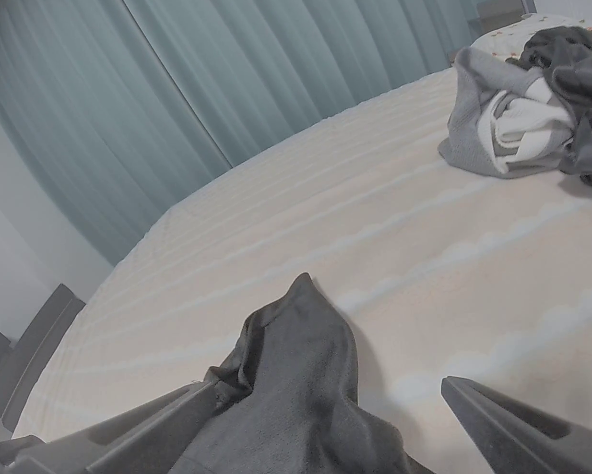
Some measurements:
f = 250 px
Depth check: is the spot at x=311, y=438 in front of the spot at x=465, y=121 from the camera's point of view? Yes
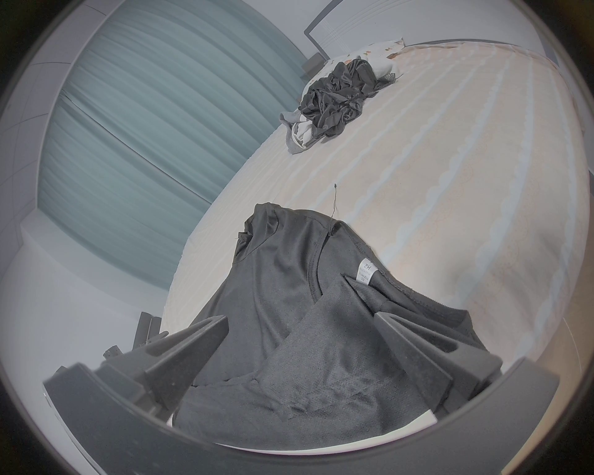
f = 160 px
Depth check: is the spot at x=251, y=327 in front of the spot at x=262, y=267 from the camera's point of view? Yes
